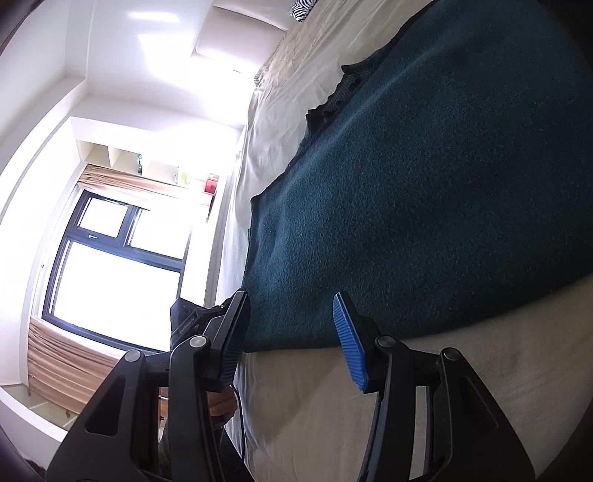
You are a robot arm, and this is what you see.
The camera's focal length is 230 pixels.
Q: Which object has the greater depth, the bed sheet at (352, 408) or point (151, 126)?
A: Point (151, 126).
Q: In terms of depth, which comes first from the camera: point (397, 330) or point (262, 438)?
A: Point (397, 330).
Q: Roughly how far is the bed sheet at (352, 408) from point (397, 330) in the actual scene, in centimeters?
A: 7.1 centimeters.
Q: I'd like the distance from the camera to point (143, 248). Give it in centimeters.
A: 219.2 centimeters.
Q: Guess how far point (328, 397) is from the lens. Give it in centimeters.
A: 15.2 centimeters.
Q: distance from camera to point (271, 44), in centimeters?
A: 107.2 centimeters.
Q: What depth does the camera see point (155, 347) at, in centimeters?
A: 178.9 centimeters.
